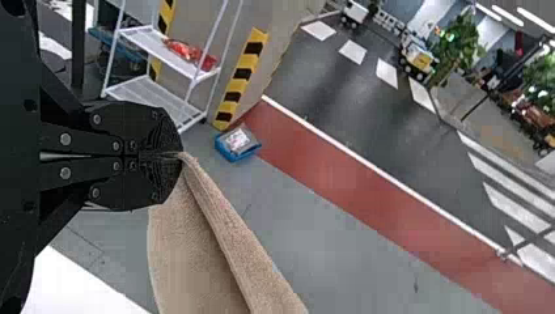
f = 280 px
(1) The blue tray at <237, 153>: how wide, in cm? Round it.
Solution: ~28 centimetres
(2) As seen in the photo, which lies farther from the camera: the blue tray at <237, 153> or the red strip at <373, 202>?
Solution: the red strip
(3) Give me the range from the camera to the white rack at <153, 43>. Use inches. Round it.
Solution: ~68 inches
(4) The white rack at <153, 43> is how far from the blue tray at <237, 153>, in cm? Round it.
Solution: ~86 centimetres
